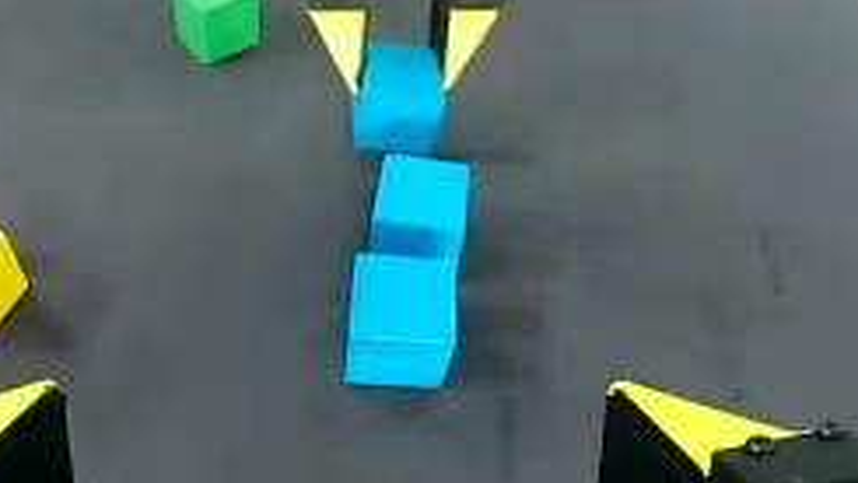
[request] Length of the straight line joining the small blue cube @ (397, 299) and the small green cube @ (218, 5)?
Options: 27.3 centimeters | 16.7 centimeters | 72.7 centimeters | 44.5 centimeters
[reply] 16.7 centimeters
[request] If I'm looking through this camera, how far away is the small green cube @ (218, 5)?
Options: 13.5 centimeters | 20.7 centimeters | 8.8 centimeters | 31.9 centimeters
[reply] 31.9 centimeters
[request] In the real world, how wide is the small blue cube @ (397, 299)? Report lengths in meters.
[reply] 0.030 meters
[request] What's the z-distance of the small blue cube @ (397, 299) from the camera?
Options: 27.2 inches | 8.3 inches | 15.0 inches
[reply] 8.3 inches
